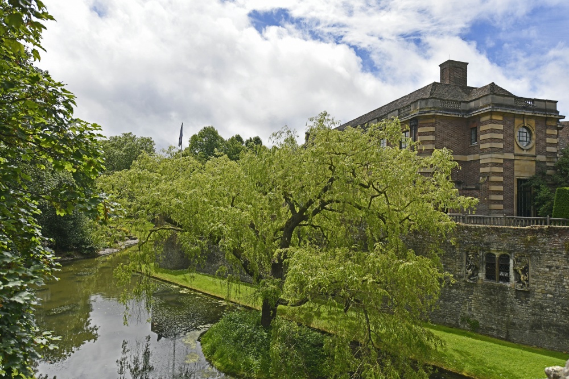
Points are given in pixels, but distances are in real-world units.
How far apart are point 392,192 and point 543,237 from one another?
8564mm

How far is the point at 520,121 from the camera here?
25.1 meters

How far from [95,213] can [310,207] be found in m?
8.83

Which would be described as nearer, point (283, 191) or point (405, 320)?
point (405, 320)

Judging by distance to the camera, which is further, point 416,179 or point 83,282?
point 83,282

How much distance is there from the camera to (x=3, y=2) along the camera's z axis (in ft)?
18.9

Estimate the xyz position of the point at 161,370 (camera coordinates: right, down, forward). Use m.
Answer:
(-4.76, 6.99, 14.17)

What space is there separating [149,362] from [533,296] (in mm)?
16541

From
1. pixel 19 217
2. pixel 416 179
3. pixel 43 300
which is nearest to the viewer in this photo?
pixel 19 217

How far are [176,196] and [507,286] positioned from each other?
15.2m

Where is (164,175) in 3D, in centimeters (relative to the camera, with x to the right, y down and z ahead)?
(-564, -67, 1722)

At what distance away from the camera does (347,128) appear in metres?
13.0

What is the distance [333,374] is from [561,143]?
32300mm

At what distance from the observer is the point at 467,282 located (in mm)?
17844

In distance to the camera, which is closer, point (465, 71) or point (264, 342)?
point (264, 342)

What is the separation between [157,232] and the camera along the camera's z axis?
1609 centimetres

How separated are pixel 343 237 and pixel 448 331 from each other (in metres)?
8.62

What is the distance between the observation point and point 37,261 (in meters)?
5.87

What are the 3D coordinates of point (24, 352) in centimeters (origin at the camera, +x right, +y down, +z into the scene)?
(-368, 231, 521)

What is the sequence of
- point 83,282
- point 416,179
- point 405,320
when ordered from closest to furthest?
point 405,320 < point 416,179 < point 83,282

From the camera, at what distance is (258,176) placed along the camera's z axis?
45.3ft

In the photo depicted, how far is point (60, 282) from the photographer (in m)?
28.1

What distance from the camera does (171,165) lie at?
1748cm
